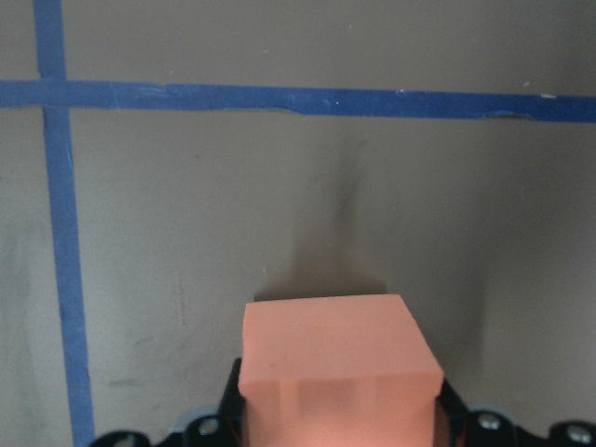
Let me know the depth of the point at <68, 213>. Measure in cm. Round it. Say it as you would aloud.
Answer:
Seventeen centimetres
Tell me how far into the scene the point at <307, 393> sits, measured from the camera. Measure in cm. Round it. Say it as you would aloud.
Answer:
Thirteen centimetres
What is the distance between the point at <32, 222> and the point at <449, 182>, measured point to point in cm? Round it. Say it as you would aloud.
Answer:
Sixteen centimetres
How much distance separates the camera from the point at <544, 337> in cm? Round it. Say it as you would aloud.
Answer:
Nineteen centimetres
